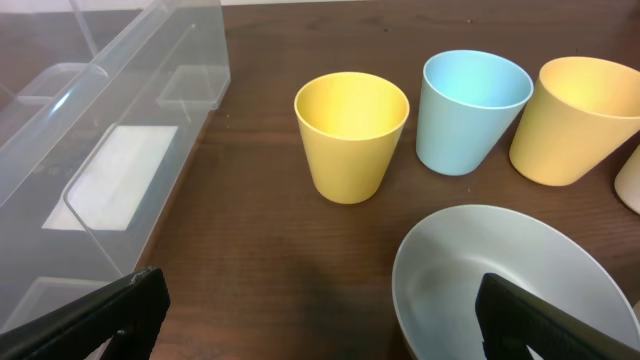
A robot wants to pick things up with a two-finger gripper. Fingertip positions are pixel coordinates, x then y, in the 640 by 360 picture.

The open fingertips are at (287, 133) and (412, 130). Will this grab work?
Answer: Yes

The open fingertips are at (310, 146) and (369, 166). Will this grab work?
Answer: No

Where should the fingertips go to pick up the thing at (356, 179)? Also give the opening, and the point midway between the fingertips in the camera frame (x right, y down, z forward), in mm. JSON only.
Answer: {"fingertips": [[288, 130], [414, 137]], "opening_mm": 90, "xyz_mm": [24, -32, 231]}

